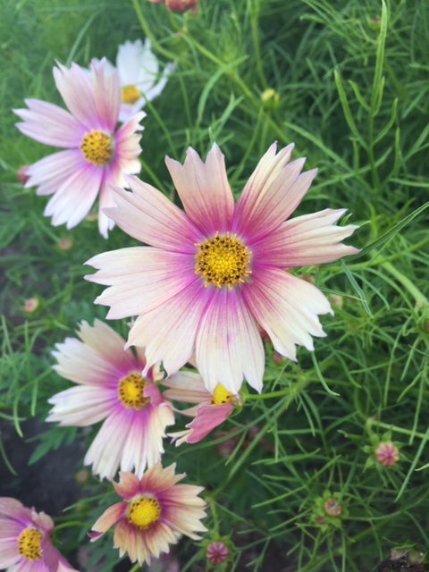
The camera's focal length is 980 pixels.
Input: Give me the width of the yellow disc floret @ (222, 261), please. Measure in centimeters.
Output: About 1.6 centimeters across.
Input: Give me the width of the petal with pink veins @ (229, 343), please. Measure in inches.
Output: About 0.7 inches.
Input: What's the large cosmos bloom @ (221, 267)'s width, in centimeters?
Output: It measures about 7.0 centimeters.
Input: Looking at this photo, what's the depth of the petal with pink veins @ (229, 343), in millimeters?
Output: Maybe 264 millimeters.
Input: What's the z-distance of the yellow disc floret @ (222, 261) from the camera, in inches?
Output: Close to 11.0 inches.
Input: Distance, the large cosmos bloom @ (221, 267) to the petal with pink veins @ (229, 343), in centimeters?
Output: That's roughly 2.7 centimeters.
